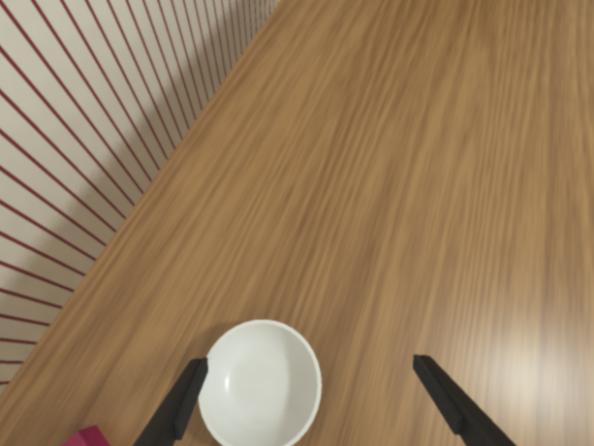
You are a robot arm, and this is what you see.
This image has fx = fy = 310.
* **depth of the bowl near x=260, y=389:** 25.7 cm
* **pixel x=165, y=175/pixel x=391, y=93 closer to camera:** Pixel x=165, y=175
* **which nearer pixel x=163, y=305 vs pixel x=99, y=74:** Pixel x=163, y=305
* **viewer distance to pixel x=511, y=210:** 35.4 cm
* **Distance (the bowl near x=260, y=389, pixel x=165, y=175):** 23.8 cm
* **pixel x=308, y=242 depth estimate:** 32.0 cm
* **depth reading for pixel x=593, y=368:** 28.7 cm
